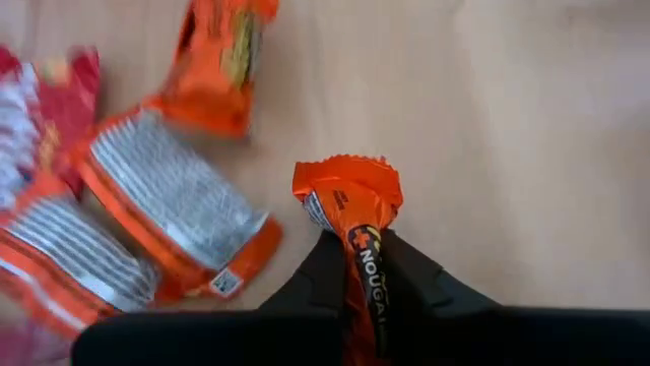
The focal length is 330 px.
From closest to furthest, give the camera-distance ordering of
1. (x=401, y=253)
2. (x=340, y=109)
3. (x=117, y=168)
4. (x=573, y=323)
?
(x=573, y=323) → (x=401, y=253) → (x=117, y=168) → (x=340, y=109)

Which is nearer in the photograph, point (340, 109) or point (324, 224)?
point (324, 224)

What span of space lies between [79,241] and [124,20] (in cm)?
10.4

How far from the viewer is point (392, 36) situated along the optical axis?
0.15 metres

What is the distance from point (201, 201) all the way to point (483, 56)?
13.4cm

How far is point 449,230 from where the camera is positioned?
0.12 metres

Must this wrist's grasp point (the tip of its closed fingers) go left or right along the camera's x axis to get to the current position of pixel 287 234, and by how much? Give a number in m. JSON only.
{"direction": "left", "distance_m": 0.025}

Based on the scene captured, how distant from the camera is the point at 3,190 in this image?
0.11 metres

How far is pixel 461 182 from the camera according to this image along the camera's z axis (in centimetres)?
13.0

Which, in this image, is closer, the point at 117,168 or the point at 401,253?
the point at 401,253

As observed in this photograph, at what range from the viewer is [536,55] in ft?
0.48

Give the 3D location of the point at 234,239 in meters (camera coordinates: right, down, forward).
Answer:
(-0.030, 0.018, 0.108)

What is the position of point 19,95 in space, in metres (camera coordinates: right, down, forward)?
(-0.114, -0.033, 0.120)

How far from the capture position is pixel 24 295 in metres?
0.10

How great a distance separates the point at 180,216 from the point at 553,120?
0.498 ft

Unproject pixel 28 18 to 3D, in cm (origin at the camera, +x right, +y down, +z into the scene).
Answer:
(-13.4, -7.5, 14.6)

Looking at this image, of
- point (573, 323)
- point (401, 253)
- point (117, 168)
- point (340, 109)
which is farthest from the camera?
point (340, 109)

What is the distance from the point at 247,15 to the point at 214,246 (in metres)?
0.09

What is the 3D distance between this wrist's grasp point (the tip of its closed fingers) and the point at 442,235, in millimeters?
36

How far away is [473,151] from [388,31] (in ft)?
0.22

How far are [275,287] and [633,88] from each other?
6.87 inches

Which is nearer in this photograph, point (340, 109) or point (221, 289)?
point (221, 289)

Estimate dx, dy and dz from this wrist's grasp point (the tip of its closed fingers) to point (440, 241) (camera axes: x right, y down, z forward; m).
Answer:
(0.032, 0.003, 0.014)

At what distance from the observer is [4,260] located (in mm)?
99

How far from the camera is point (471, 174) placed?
5.15 inches

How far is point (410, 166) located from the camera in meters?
0.13

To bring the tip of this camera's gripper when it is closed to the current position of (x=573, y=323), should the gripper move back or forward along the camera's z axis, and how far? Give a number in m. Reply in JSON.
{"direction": "back", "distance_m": 0.074}
